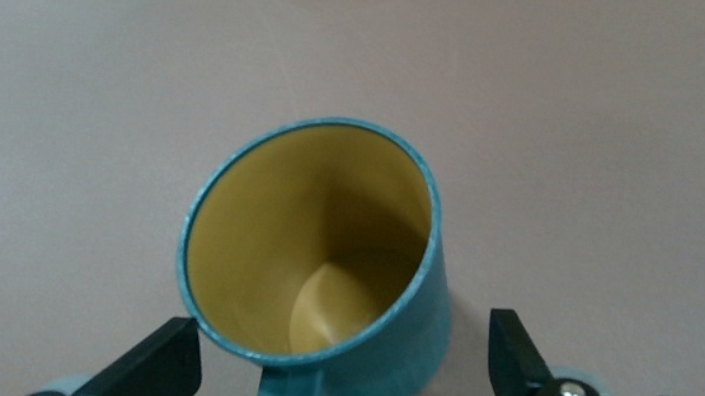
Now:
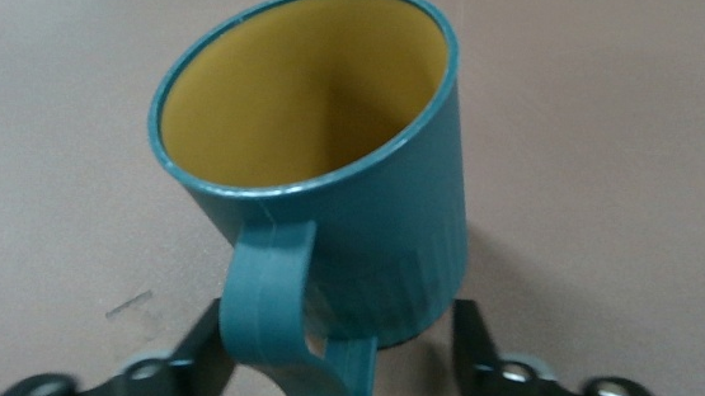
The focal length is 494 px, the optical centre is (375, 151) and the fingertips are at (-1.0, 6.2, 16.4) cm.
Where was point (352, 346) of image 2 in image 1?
out of view
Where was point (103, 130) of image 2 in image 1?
[124, 178]
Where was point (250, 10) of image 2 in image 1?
[256, 141]
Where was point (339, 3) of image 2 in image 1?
[336, 131]
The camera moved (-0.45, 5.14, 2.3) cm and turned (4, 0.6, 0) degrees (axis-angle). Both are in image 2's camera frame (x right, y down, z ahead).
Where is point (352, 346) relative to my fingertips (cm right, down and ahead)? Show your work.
In image 1: out of view, so can't triangulate
Depth by eye ≈ 15.0 cm
Right of the camera = (x - centre x) × depth / focal length = (352 - 375) × 15.0 / 494 = -0.7 cm
Down from the camera = (y - centre y) × depth / focal length = (346 - 151) × 15.0 / 494 = 5.9 cm
From the fingertips = (right, down, depth) - fingertips = (-0.7, 5.9, 15.0) - (-1.0, 6.2, 16.4) = (0.3, -0.3, -1.4) cm
Between the fingers? yes
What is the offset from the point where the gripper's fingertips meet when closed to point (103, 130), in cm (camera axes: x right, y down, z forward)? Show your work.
In image 1: (124, 178)
Lens distortion: small
With the camera's turn undone = (124, 178) rotated by (-4, -0.6, 0) degrees = (116, 213)
Shift in y = 213 - 130 = 83 px
Pixels from centre = 213 - 151 = 62 px
Depth = (focal length × move down - pixels from centre × move ahead) / shift = (494 × 5.14 - 62 × 2.3) / 83 = (2539.16 - 142.6) / 83 = 2396.56 / 83 = 28.9 cm
Right of the camera = (x - centre x) × depth / focal length = (103 - 375) × 28.9 / 494 = -15.9 cm
Down from the camera = (y - centre y) × depth / focal length = (130 - 151) × 28.9 / 494 = -1.2 cm
From the fingertips = (right, down, depth) - fingertips = (-15.9, -1.2, 28.9) - (-1.0, 6.2, 16.4) = (-14.9, -7.4, 12.5) cm
Between the fingers? no
